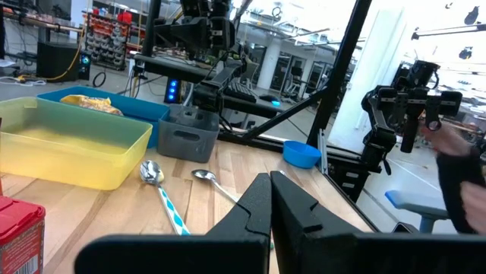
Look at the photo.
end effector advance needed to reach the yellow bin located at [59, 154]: 9.0 in
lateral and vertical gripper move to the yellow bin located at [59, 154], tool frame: left by 11.1 in / down by 3.4 in
